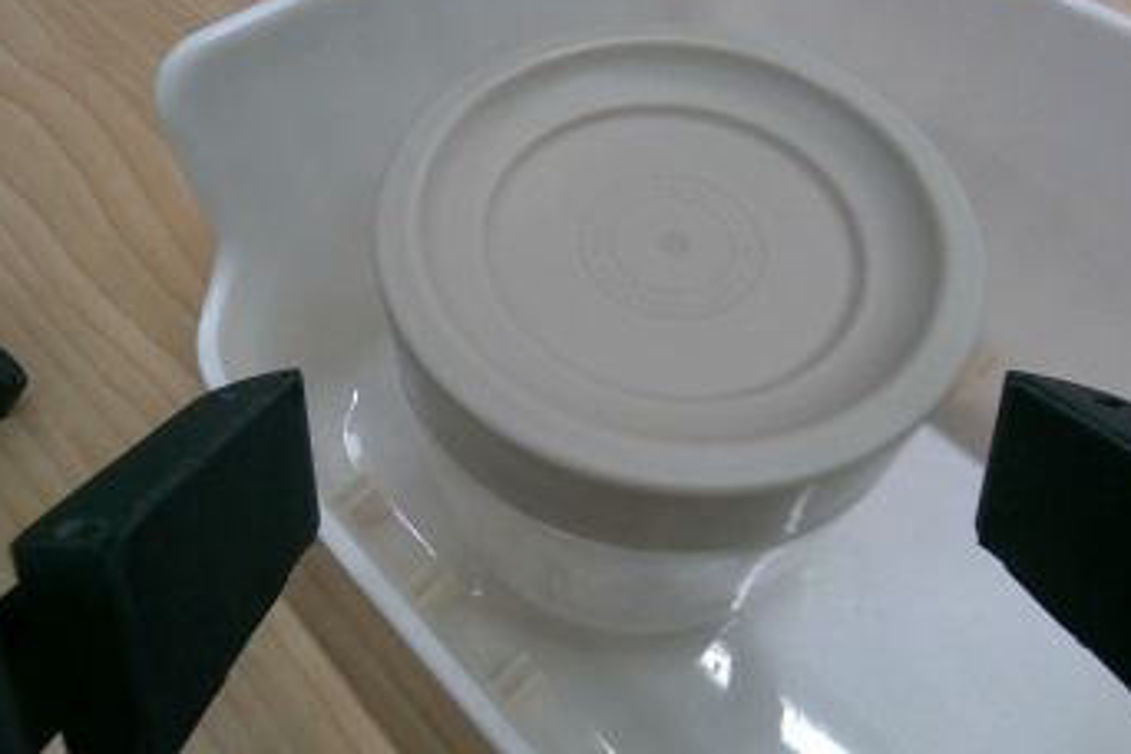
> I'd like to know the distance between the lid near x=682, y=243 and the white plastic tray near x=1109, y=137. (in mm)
Around 89 mm.
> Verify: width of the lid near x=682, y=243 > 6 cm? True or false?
True.
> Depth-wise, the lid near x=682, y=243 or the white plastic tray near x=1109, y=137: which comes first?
The lid is closer to the camera.
